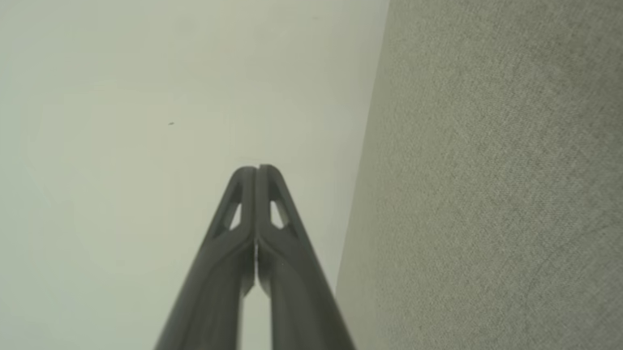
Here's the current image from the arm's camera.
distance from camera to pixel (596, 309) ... 6.4 inches
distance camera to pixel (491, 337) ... 9.0 inches
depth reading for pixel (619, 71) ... 5.7 inches
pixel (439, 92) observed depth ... 10.6 inches
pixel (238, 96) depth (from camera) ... 20.4 inches
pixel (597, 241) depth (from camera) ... 6.3 inches
